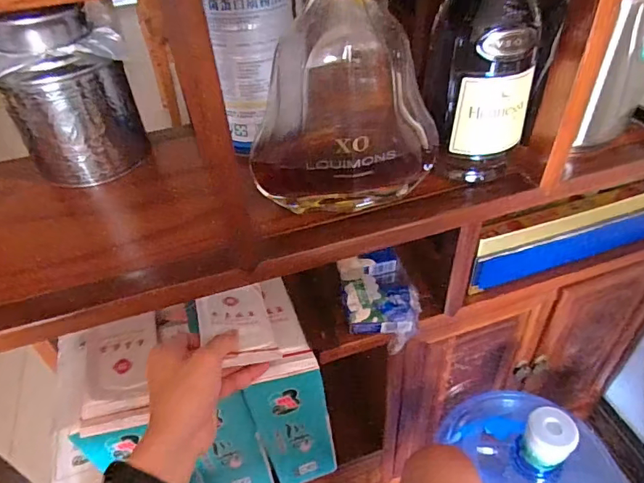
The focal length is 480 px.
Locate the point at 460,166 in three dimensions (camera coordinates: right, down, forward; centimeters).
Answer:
(14.4, -7.8, 49.3)

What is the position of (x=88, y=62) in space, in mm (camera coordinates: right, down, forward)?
(-231, -177, 469)

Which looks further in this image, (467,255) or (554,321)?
(554,321)

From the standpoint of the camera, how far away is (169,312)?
0.57 m

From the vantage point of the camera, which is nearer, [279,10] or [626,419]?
[279,10]

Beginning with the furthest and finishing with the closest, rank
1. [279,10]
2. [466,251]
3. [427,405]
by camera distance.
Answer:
[427,405], [466,251], [279,10]

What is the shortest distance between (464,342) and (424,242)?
159 mm

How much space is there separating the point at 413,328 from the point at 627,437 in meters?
0.64

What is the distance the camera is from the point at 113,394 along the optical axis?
49.4 cm

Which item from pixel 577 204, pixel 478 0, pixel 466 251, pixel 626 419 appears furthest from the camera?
pixel 626 419

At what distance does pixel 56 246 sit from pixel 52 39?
21.3 cm

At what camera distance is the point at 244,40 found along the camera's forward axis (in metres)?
0.46

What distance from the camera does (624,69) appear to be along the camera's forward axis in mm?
450

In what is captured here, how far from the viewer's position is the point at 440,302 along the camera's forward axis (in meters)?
0.57

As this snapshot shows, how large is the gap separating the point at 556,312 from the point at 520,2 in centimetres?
42.6

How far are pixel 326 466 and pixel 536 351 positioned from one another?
0.36 m

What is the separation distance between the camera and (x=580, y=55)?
38.9 cm

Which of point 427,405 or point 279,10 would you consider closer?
point 279,10

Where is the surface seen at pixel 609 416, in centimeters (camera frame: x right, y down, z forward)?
(56.1, 34.2, 92.6)

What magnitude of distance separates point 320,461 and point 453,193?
1.430 feet

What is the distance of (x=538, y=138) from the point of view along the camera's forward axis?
452 millimetres

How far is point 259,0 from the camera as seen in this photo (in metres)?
0.44

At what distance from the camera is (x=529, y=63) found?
0.41 m
